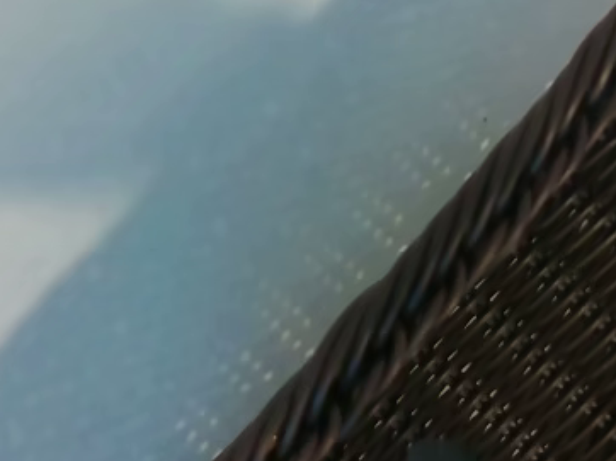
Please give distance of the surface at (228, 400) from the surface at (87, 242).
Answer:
Roughly 58 millimeters
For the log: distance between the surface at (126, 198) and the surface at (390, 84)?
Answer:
Roughly 80 millimeters
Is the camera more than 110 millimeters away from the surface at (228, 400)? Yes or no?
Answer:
Yes
